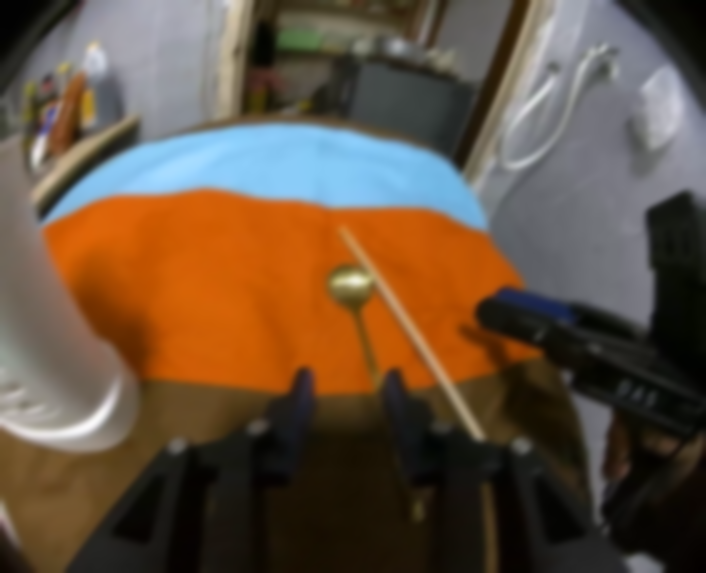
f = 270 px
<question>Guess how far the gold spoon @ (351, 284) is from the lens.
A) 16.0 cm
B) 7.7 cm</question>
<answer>A</answer>
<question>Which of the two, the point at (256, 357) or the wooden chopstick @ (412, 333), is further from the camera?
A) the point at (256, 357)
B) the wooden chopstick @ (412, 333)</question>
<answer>B</answer>
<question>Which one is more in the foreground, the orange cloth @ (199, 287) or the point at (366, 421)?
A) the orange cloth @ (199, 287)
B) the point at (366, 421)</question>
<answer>B</answer>
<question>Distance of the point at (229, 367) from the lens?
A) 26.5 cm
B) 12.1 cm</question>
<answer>B</answer>
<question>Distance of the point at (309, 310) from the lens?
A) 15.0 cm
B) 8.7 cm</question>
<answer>A</answer>
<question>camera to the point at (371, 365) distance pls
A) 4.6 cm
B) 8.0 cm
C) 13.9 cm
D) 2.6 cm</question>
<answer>C</answer>
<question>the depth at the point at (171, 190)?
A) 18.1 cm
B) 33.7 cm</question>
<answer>A</answer>
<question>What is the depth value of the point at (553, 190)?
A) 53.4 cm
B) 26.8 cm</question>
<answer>A</answer>
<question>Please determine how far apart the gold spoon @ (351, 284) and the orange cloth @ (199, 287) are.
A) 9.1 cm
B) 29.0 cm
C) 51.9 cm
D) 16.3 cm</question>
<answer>A</answer>
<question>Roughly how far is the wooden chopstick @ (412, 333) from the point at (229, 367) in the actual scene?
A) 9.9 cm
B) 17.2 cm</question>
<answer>A</answer>
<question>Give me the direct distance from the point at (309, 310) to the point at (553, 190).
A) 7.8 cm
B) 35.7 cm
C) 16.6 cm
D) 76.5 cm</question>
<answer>D</answer>
